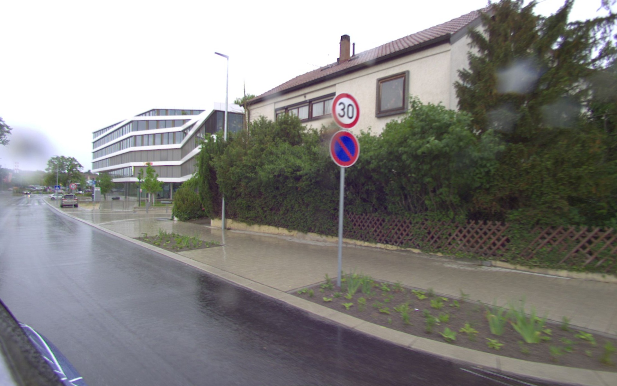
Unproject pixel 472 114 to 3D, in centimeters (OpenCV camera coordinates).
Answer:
(331, -147, 630)

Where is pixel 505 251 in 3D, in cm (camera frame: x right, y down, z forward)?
(406, 117, 644)

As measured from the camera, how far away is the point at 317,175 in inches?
372

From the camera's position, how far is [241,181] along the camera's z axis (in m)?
12.8

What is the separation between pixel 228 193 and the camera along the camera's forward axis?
13.4 meters

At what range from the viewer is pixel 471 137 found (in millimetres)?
5982

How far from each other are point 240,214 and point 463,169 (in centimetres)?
969

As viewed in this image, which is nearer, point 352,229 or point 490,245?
point 490,245

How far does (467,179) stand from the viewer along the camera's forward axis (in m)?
6.50

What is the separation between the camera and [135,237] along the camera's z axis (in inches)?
484

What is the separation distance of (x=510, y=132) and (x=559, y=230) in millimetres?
1979

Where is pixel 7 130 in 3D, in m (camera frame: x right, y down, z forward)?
(-61.46, -12.31, 66.54)

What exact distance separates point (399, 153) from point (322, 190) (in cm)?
303

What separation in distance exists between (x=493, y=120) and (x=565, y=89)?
122cm

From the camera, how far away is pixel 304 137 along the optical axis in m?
11.1

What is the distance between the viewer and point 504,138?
694 cm

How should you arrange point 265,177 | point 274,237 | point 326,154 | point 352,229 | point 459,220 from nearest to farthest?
1. point 459,220
2. point 326,154
3. point 352,229
4. point 265,177
5. point 274,237

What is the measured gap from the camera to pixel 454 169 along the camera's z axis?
6.84 meters

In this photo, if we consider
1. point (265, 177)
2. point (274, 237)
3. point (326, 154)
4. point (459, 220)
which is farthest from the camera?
point (274, 237)

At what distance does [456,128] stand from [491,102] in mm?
823

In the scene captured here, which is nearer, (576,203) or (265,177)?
(576,203)

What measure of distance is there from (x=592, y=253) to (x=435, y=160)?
9.99 ft

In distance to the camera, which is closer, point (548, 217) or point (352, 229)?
point (548, 217)
